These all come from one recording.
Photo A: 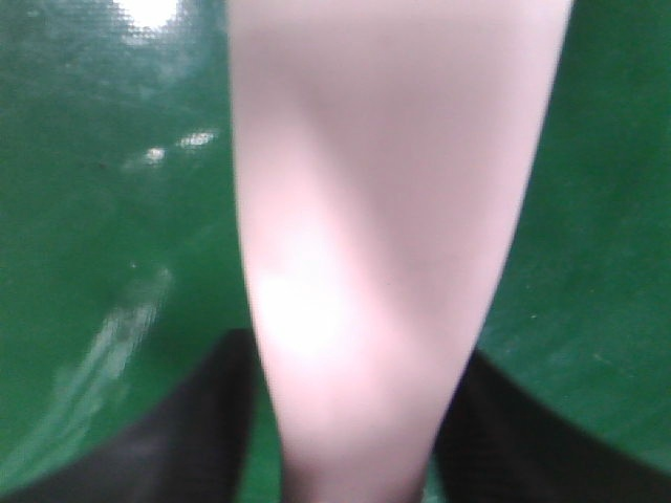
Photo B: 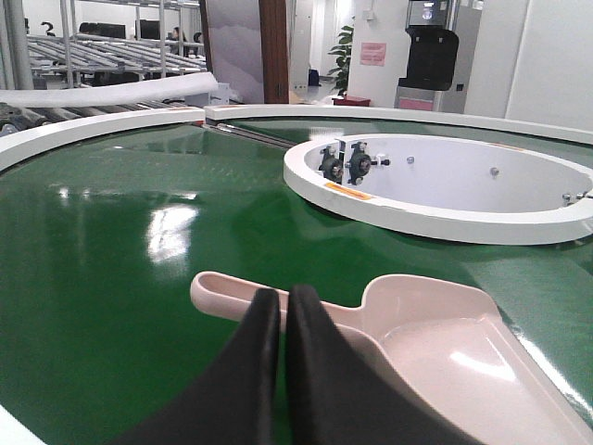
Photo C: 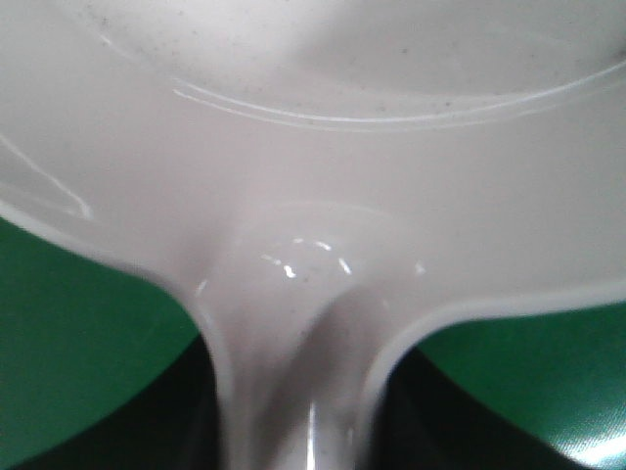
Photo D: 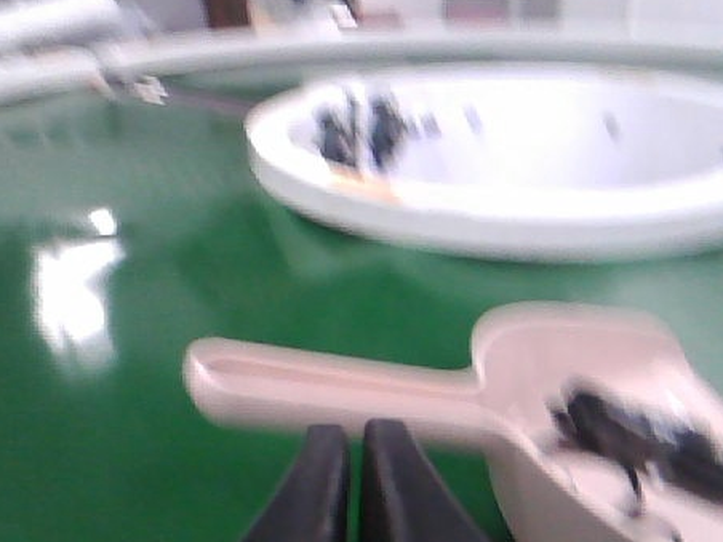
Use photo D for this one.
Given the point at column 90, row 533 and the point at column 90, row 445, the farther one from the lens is the point at column 90, row 445.
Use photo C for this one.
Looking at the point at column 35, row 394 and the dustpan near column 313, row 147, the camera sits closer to the dustpan near column 313, row 147.
